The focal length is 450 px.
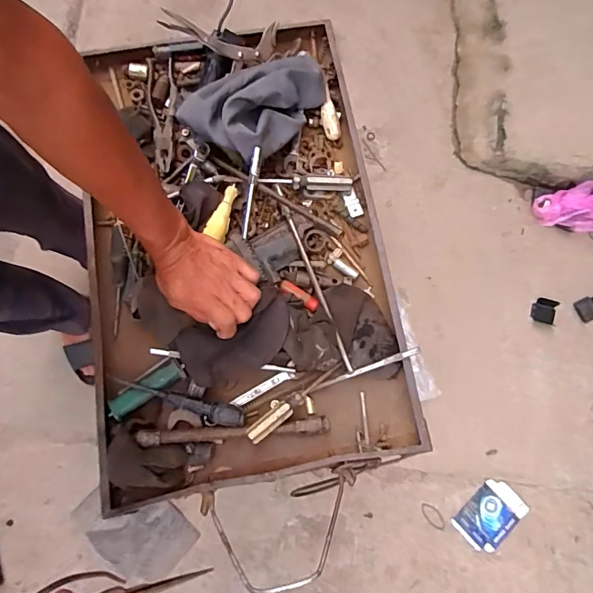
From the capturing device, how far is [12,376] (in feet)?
4.229

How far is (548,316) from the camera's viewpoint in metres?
1.339

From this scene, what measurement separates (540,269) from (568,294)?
0.107 m

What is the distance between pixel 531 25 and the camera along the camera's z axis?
143.8cm

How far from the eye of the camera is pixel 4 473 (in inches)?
49.32

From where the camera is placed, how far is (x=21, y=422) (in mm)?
1265

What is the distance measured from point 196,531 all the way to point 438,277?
99.2 cm

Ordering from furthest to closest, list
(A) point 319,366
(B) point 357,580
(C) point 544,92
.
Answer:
1. (C) point 544,92
2. (B) point 357,580
3. (A) point 319,366

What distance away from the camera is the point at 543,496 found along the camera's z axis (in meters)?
1.245

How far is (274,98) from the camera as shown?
1.931ft

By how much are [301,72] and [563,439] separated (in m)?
1.230

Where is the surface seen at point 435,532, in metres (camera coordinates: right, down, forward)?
(0.378, 0.634, 1.230)

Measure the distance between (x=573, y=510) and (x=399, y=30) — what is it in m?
1.594

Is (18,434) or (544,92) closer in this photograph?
(18,434)

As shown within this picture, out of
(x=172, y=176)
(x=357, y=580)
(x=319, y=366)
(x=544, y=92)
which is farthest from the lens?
(x=544, y=92)

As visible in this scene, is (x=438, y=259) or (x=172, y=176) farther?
(x=438, y=259)

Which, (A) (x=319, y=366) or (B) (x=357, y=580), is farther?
(B) (x=357, y=580)

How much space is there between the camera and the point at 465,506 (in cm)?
123.6

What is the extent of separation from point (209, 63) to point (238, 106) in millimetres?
141

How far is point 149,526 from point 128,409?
850mm

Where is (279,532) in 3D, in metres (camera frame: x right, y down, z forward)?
(-0.043, 0.637, 1.242)

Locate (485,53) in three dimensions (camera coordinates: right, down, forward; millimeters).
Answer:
(629, -808, 1428)

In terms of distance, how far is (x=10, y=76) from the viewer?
317 millimetres
